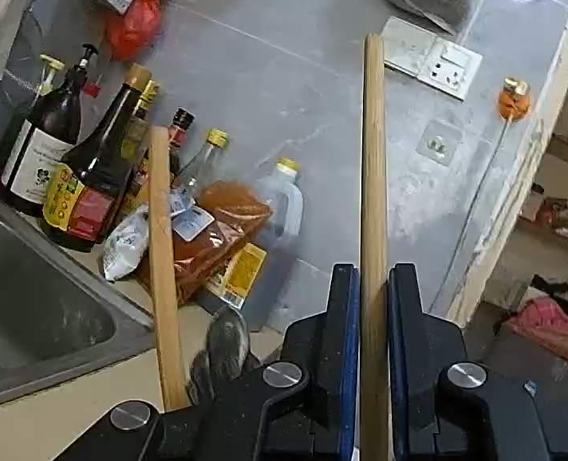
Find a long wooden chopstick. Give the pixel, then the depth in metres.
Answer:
(371, 157), 0.142 metres

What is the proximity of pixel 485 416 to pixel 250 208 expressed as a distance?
0.632m

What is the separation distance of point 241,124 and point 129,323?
40.2 cm

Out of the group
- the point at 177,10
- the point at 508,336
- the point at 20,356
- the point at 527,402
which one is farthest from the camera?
the point at 508,336

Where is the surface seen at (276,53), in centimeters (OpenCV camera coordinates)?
(-1.8, -29.7, 79.1)

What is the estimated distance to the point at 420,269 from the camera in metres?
0.740

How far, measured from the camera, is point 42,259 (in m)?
0.569

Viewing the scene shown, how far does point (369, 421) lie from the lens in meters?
0.102

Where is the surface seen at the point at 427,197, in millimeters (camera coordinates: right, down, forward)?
(221, -49, 737)

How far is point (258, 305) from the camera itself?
714mm

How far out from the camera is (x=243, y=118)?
0.799 meters

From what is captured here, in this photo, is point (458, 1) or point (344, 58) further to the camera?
point (344, 58)

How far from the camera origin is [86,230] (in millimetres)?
642

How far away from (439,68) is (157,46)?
50.8 centimetres

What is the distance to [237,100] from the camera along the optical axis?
31.59 inches

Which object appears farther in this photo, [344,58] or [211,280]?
[344,58]

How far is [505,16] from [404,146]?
0.964 ft

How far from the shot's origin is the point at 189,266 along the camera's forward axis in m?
0.652
